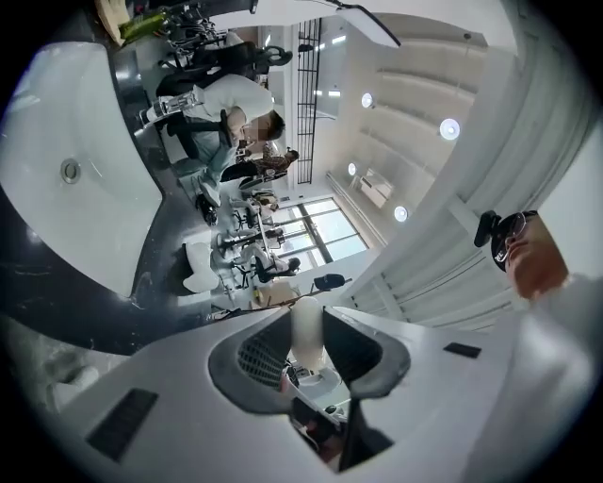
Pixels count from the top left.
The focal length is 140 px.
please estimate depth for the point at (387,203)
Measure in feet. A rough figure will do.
18 feet
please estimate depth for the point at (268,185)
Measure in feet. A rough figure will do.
22 feet
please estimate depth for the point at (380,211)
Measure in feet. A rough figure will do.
19 feet
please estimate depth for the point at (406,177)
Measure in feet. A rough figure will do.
15 feet
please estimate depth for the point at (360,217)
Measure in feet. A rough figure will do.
20 feet
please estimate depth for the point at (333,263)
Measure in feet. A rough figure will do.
16 feet
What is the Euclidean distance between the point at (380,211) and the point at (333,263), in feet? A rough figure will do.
11 feet
